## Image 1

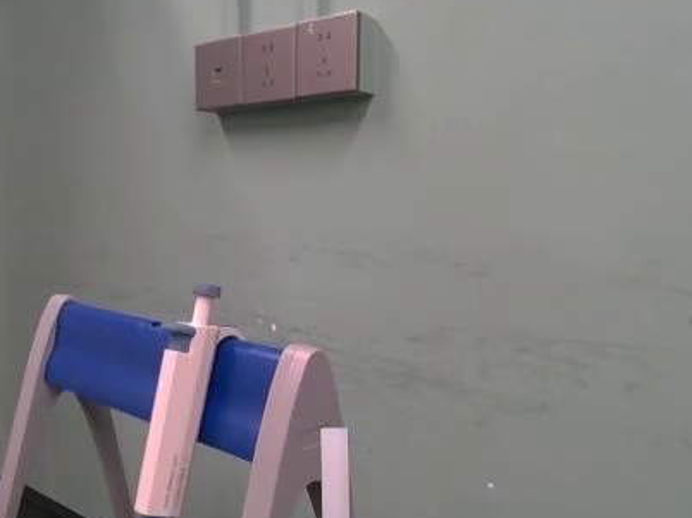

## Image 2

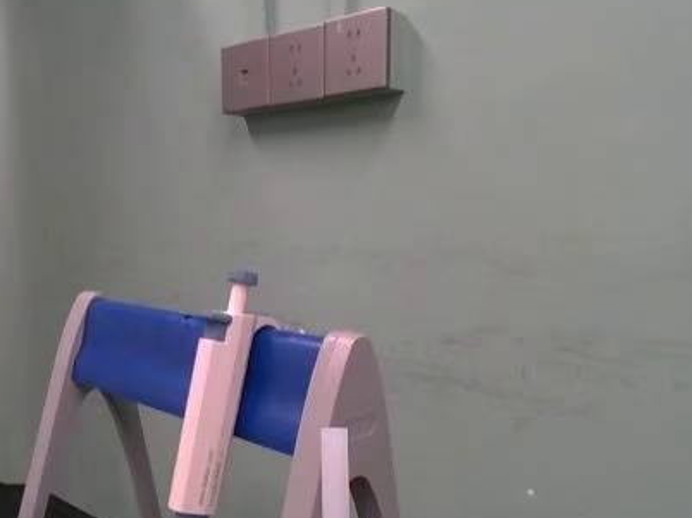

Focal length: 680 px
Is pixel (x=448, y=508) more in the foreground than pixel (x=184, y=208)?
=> yes
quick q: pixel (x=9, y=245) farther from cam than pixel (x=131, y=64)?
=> yes
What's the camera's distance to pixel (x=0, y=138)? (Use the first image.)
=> approximately 1.263m
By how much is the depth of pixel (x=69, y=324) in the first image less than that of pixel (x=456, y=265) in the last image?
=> 0.218m
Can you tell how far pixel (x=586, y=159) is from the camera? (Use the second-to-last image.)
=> approximately 0.672m
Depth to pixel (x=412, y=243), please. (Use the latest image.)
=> approximately 0.784m
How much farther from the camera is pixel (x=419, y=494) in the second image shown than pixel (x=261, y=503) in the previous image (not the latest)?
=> 0.416m
